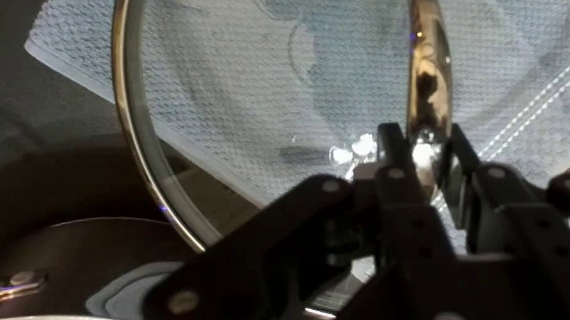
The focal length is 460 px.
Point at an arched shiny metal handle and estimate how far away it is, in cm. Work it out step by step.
Pixel: (430, 56)
Endpoints: (409, 68), (450, 66)
Apparent size = √((450 − 409)² + (68 − 66)²) = 41 px
Actual size ≈ 1.4 cm
Distance = focal length × actual size / apparent size = 460 × 1.4 / 41 = 15.7 cm
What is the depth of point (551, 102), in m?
0.337
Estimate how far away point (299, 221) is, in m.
0.105
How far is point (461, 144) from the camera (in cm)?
15.0
